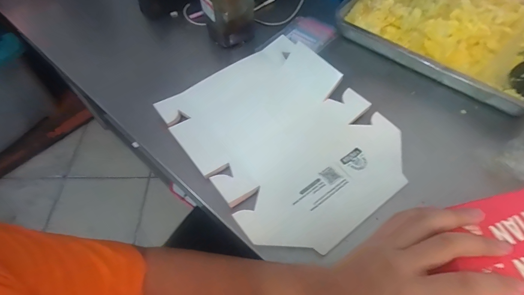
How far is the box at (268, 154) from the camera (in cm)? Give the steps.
Opposite edges: (229, 64), (352, 232)
True size ≈ 32.7 cm
Size in the image = √((352 - 229)² + (232 - 64)²) = 208 px
Focal length ≈ 290 px
Depth = focal length · true size / size in the image = 290 · 32.7 / 208 = 45.6 cm
